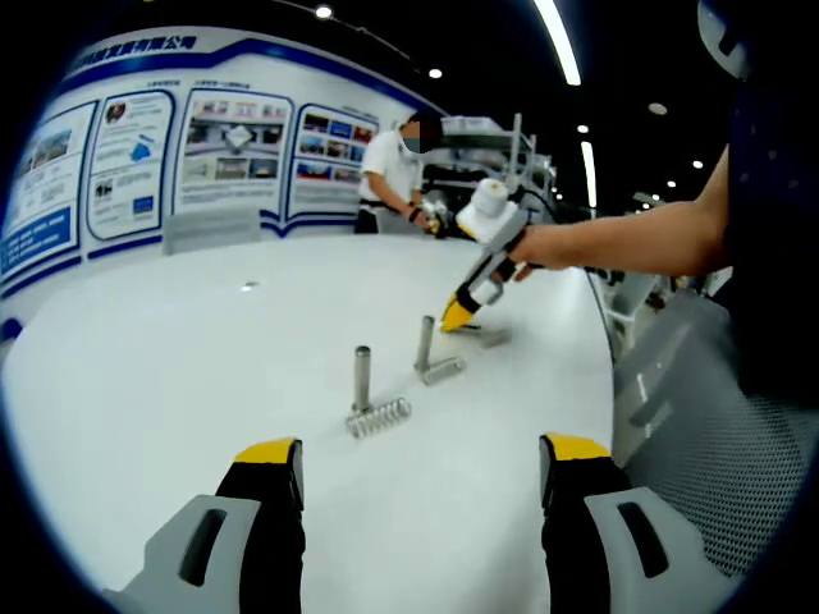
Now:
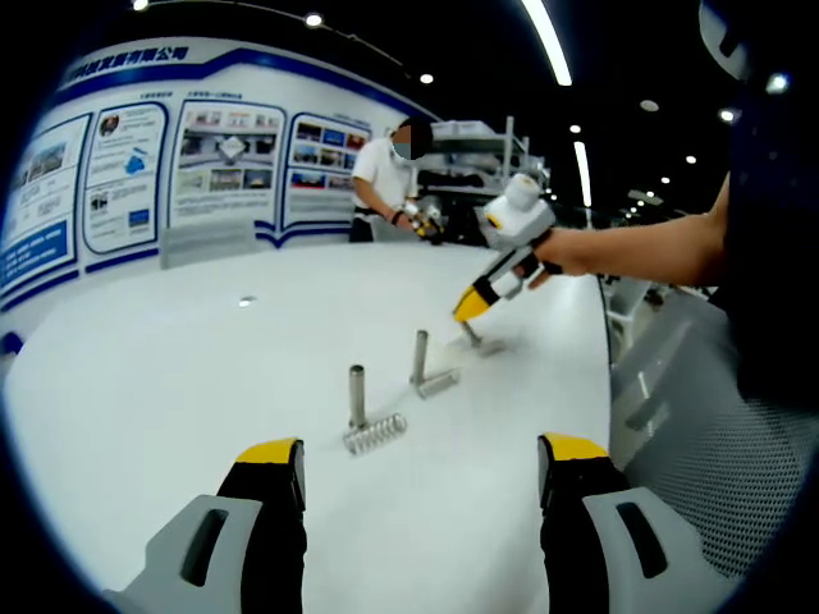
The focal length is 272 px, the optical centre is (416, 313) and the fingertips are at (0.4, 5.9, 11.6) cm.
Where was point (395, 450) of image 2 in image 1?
[399, 436]
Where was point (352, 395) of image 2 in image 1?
[357, 378]
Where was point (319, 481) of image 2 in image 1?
[321, 468]
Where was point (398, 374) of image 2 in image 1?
[403, 359]
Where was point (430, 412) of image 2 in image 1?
[434, 399]
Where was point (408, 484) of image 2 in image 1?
[412, 470]
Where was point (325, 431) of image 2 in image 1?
[328, 415]
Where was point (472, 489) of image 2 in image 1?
[475, 478]
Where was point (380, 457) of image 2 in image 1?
[383, 442]
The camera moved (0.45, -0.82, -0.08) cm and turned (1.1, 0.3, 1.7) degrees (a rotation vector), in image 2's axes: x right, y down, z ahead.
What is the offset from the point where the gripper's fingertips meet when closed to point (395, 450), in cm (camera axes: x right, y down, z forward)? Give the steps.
In image 1: (399, 436)
Lens distortion: small
Corrected for the turn = (399, 436) rotated by (-1.1, -0.3, -1.7) degrees = (401, 443)
Disparity in y = 443 - 450 = -7 px, too small to triangulate
Depth ≈ 19.2 cm
Right of the camera ≈ -1.6 cm
Down from the camera ≈ 10.6 cm
Offset = (right, down, depth) - fingertips = (-1.6, 10.6, 19.2) - (0.4, 5.9, 11.6) = (-2.0, 4.7, 7.6) cm
Between the fingers? no
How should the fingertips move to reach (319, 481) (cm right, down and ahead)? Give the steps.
In image 1: (321, 468)
Lens distortion: too large to triangulate
Depth ≈ 15.3 cm
Right of the camera ≈ -6.7 cm
Down from the camera ≈ 11.6 cm
Offset = (right, down, depth) - fingertips = (-6.7, 11.6, 15.3) - (0.4, 5.9, 11.6) = (-7.1, 5.7, 3.7) cm
Between the fingers? no
